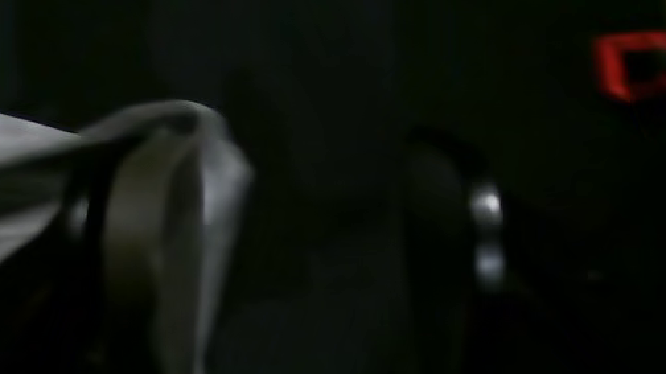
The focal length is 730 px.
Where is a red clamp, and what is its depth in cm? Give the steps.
Pixel: (636, 78)
Opposite edges: (637, 32), (642, 100)
Size in the image = √((642 - 637)² + (100 - 32)²) = 68 px
Physical size ≈ 3.7 cm
Depth = focal length × physical size / size in the image = 730 × 3.7 / 68 = 39.7 cm
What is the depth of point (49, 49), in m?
0.247
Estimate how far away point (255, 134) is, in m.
0.283
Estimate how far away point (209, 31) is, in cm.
27.6
